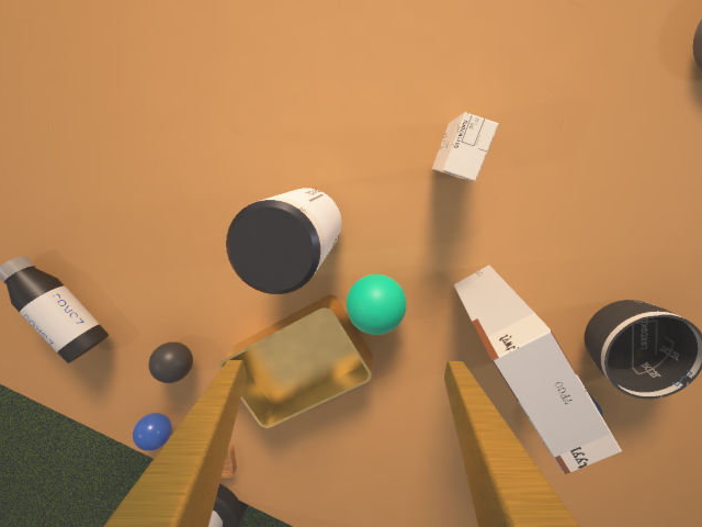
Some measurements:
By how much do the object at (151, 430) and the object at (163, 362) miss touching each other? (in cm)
Approx. 6 centimeters
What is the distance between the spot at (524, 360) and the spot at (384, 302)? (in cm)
Approx. 13 centimeters
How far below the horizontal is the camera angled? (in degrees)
Approx. 74 degrees
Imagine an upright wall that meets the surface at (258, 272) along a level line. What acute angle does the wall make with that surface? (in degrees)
Approx. 90 degrees
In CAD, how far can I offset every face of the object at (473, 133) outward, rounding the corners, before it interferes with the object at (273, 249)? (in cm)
Approx. 9 centimeters
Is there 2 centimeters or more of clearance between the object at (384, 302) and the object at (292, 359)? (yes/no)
No
